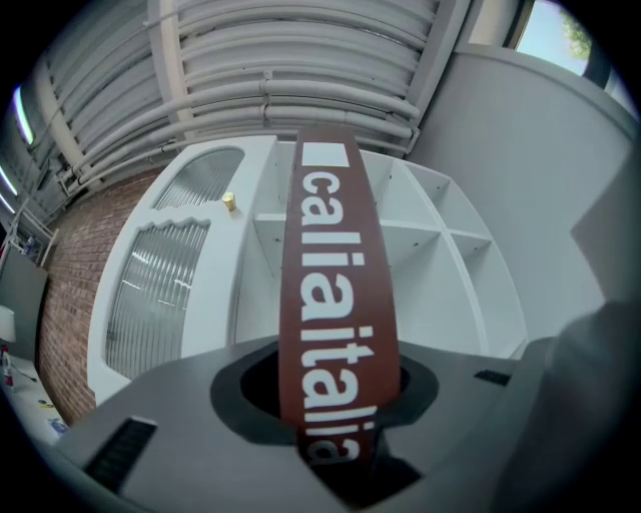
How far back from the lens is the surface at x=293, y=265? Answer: 6.8 centimetres
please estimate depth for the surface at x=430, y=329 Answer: 30.1 centimetres
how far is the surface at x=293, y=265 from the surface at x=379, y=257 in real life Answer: 4.0 centimetres
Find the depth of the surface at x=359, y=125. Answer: 76.2 centimetres
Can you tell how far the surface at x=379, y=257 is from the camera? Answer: 7.0 centimetres
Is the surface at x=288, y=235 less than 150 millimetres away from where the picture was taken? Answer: Yes
